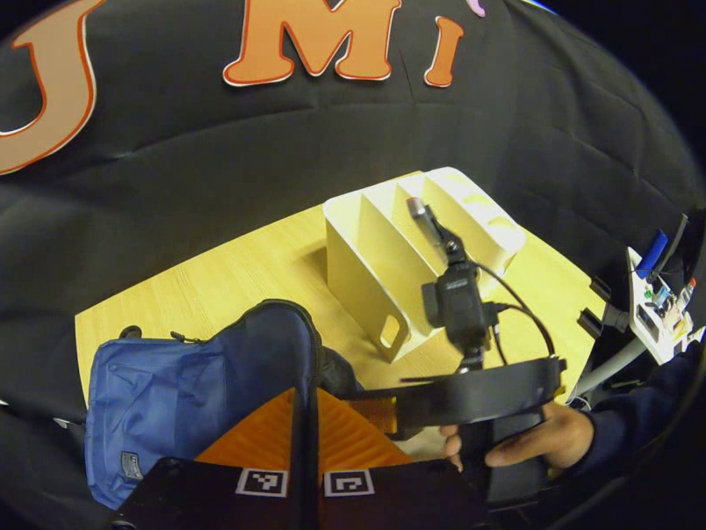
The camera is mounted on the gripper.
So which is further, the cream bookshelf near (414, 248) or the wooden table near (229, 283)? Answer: Between the cream bookshelf near (414, 248) and the wooden table near (229, 283), the one lying at greater depth is the wooden table.
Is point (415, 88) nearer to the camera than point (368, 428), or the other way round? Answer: Weighing point (368, 428) against point (415, 88) for camera distance, the nearer is point (368, 428).
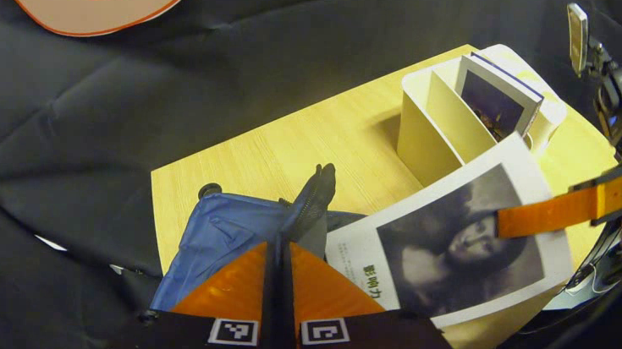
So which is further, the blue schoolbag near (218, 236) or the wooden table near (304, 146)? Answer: Between the blue schoolbag near (218, 236) and the wooden table near (304, 146), the one lying at greater depth is the wooden table.
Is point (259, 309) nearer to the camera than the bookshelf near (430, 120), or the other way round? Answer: Weighing the bookshelf near (430, 120) against point (259, 309) for camera distance, the nearer is point (259, 309).
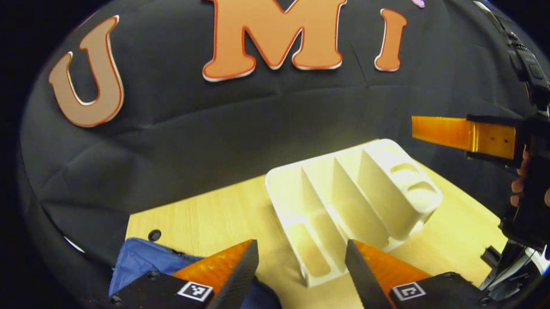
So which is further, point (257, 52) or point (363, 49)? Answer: Between point (257, 52) and point (363, 49), the one lying at greater depth is point (363, 49).
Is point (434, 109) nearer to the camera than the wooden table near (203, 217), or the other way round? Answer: Weighing the wooden table near (203, 217) against point (434, 109) for camera distance, the nearer is the wooden table near (203, 217).
